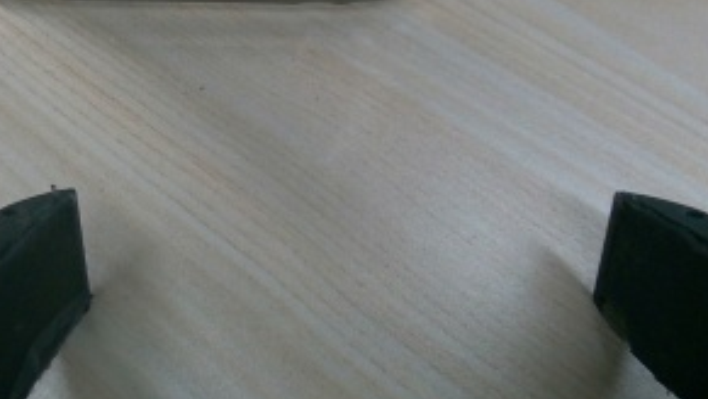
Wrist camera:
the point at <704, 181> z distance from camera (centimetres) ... 11.8
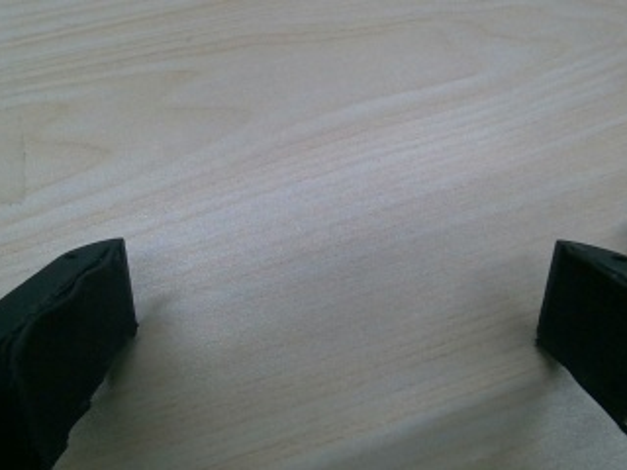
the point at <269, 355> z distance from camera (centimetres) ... 9.4
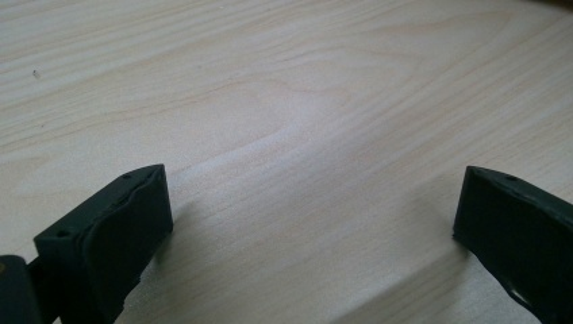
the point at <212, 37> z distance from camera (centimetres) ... 13.6
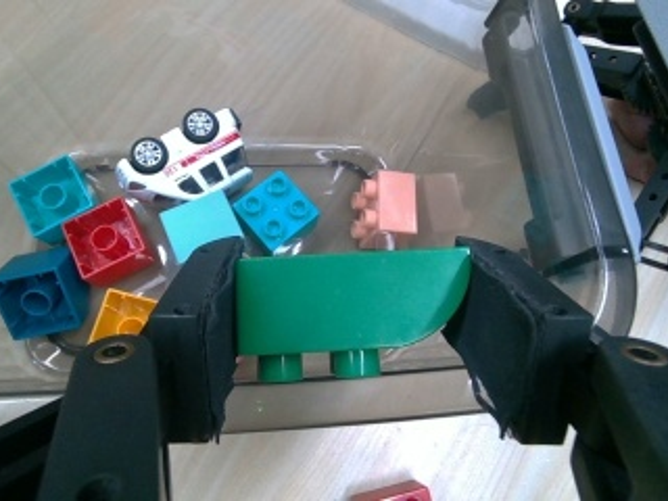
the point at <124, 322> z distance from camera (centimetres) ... 19.9
